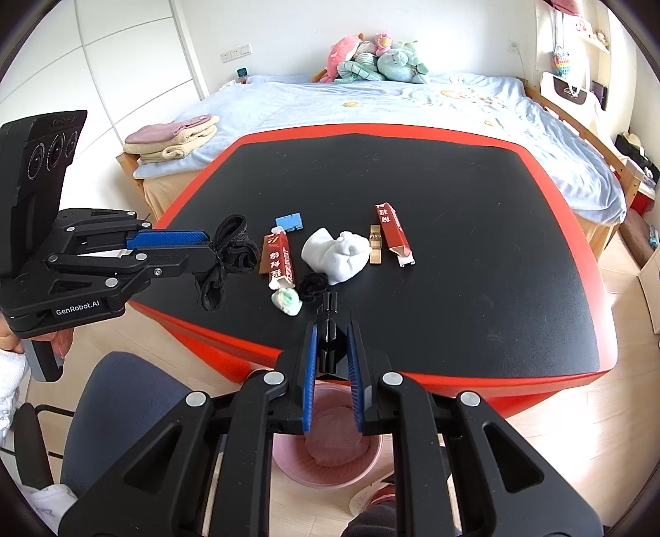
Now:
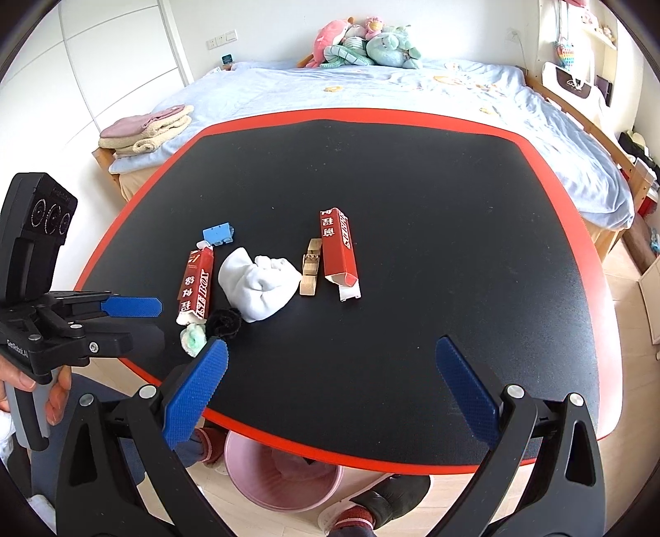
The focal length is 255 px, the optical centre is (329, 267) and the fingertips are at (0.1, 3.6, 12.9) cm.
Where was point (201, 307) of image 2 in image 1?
[289, 275]
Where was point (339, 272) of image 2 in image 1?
[399, 245]
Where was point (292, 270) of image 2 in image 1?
[368, 243]
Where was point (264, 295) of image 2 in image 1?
[350, 259]
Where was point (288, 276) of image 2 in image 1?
[368, 246]
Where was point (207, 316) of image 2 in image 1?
[295, 281]
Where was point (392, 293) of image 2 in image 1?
[435, 261]
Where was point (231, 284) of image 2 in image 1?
[319, 254]
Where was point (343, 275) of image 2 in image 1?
[402, 247]
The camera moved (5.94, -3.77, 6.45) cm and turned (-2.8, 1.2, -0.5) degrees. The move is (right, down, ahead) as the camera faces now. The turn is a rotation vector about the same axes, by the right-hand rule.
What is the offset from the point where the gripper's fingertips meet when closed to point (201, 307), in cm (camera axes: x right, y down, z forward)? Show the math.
In image 1: (289, 275)
Lens distortion: too large to triangulate
Depth: about 18.8 cm
Right of the camera: about -10.5 cm
Down from the camera: about 3.3 cm
From the fingertips = (right, down, depth) - fingertips = (-10.5, 3.3, 18.8) - (0.1, 3.6, 12.9) = (-10.6, -0.3, 5.9) cm
Would the fingertips close on that exact spot? no
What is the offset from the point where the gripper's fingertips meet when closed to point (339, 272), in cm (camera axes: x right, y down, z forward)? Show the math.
In image 1: (399, 245)
Lens distortion: small
Without the rotation = (399, 245) rotated by (2.8, -1.2, 0.5) degrees = (394, 233)
Disparity in x = 394 - 339 = 55 px
Pixels from centre = 394 - 329 = 65 px
Depth = (focal length * move right - pixels from centre * move ahead) / disparity = (255 * 5.94 - 65 * 6.45) / 55 = (1514.7 - 419.25) / 55 = 1095.45 / 55 = 19.9 cm
Right of the camera = (x - centre x) * depth / focal length = (339 - 329) * 19.9 / 255 = 0.8 cm
Down from the camera = (y - centre y) * depth / focal length = (272 - 267) * 19.9 / 255 = 0.4 cm
From the fingertips = (right, down, depth) - fingertips = (0.8, 0.4, 19.9) - (0.1, 3.6, 12.9) = (0.7, -3.2, 7.0) cm
Would the fingertips close on that exact spot? no
